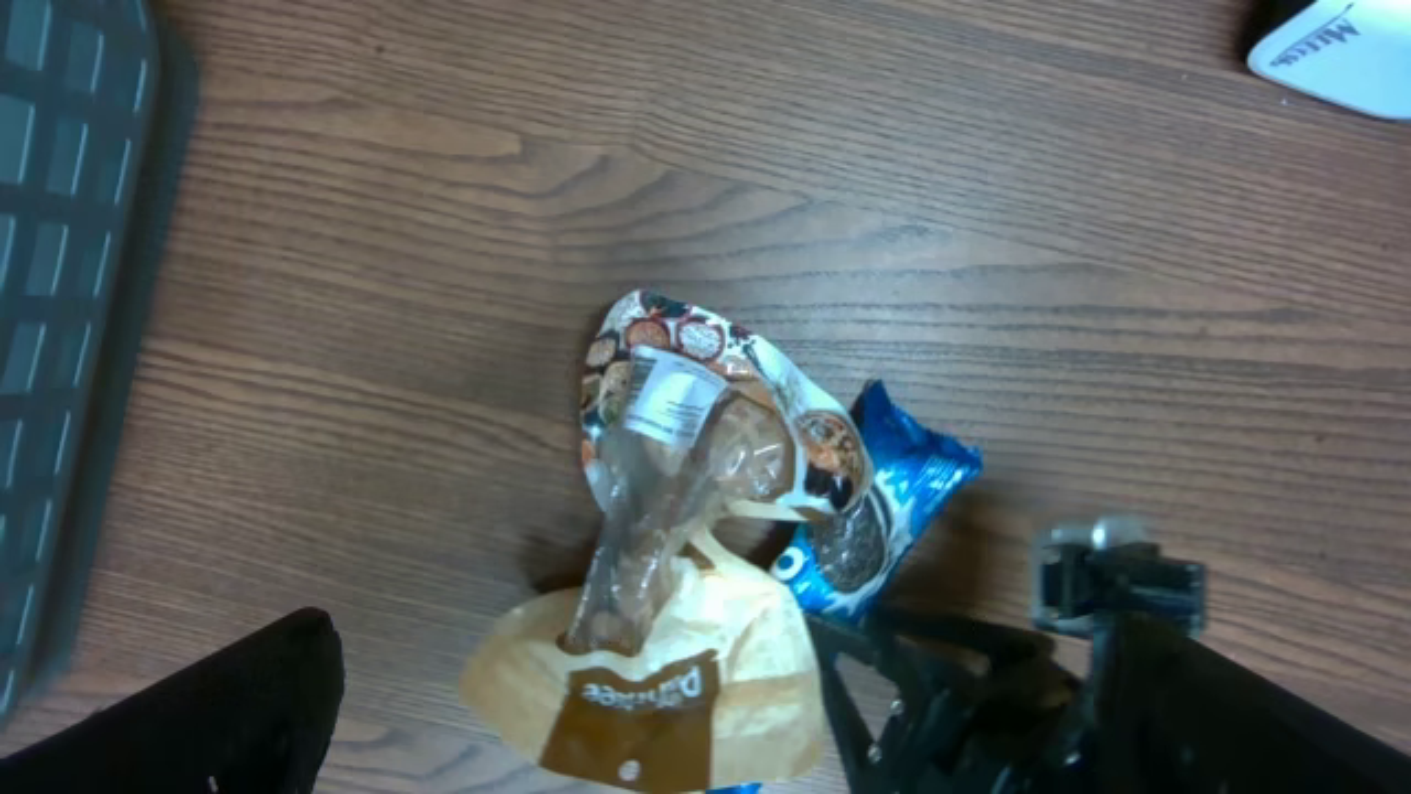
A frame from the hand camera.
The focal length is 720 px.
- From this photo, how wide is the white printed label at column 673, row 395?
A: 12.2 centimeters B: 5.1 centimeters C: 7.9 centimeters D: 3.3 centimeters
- D
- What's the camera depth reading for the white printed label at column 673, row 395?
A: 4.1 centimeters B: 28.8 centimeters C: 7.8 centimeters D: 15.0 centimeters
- B
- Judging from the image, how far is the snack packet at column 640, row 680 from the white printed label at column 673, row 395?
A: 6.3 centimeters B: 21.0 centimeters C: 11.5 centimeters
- C
